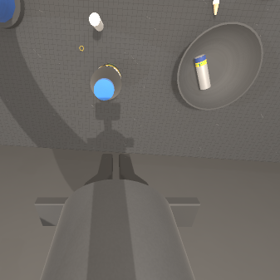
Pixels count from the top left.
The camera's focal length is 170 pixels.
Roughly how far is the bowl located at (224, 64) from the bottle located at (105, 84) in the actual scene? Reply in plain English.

Straight-line distance, the bowl located at (224, 64) to the bottle located at (105, 84): 30.2 centimeters.

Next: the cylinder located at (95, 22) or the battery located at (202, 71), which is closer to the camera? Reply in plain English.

Comparing the cylinder located at (95, 22) with the battery located at (202, 71), the nearer to the camera is the cylinder.

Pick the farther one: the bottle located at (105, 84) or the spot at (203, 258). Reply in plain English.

Checking the bottle located at (105, 84) against the spot at (203, 258), the farther from the camera turns out to be the spot at (203, 258).

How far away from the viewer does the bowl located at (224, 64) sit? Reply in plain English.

The estimated depth of the bowl located at (224, 64) from the camera is 40.7 centimeters.

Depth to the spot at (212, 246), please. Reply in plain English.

The distance from the camera to the spot at (212, 246) is 35.3 centimeters.

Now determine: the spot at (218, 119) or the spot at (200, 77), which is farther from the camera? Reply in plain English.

Of the spot at (218, 119) and the spot at (200, 77), the camera is farther from the spot at (218, 119).

